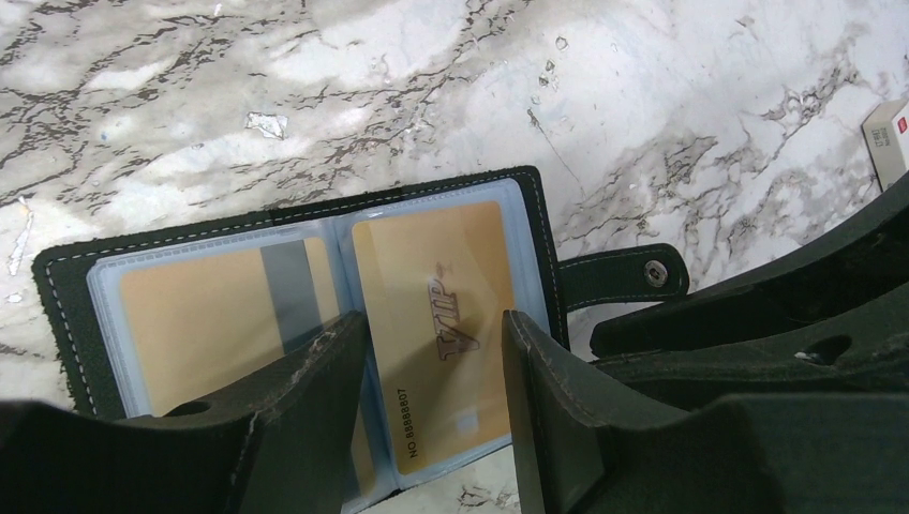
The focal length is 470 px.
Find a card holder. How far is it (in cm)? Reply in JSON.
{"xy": [206, 289], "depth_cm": 12.8}
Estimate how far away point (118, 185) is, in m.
0.127
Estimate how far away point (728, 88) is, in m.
0.234
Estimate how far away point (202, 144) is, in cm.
13.5
